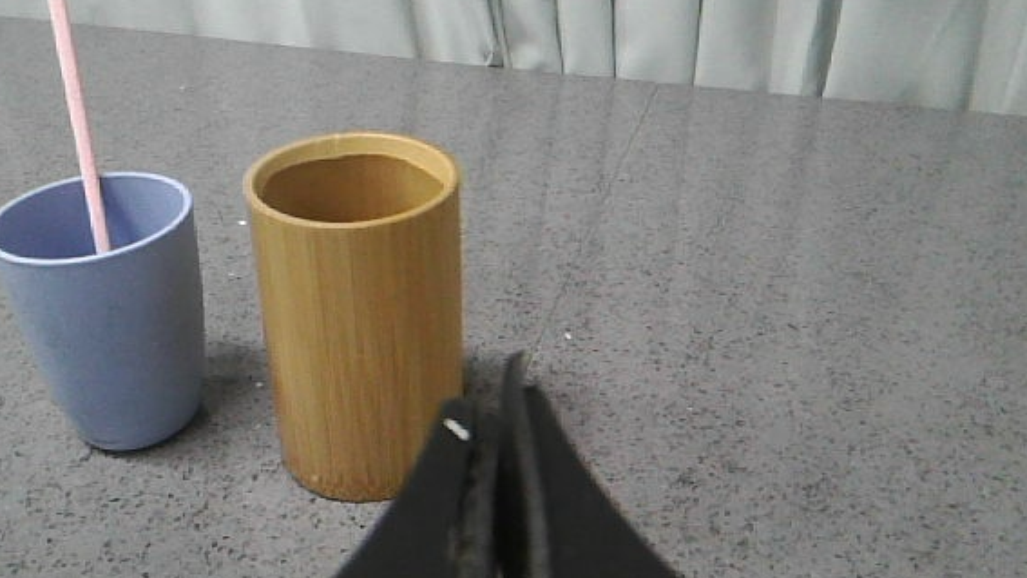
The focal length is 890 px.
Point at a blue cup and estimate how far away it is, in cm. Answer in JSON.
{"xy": [111, 321], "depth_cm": 35.2}
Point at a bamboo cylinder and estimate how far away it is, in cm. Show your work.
Location: (352, 209)
Endpoints: (351, 133), (357, 499)
Size in pixels = √((357 - 351)² + (499 - 133)²) = 366 px
Physical size ≈ 15.0 cm
Depth = focal length · physical size / size in pixels = 890 · 15.0 / 366 = 36.5 cm
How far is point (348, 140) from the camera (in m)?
0.373
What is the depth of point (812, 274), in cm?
51.8
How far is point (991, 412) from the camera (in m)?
0.413
